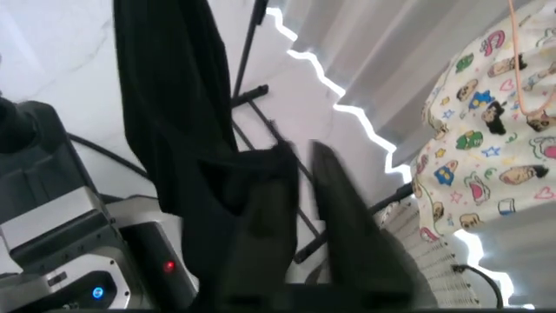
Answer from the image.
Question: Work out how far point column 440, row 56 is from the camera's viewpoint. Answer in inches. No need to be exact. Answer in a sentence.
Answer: Looking through the camera, point column 440, row 56 is about 42in away.

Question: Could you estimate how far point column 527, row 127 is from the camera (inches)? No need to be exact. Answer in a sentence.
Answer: Point column 527, row 127 appears at a camera distance of 18in.

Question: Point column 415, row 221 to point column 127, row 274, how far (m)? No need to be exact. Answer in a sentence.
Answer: The distance of point column 415, row 221 from point column 127, row 274 is about 0.74m.

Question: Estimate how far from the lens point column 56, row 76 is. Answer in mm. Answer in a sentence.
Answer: The distance between the lens and point column 56, row 76 is 1131mm.

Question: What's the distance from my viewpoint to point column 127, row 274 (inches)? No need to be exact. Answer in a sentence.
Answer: The estimated depth of point column 127, row 274 from the camera is 20in.

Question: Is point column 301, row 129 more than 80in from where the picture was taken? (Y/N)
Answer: N

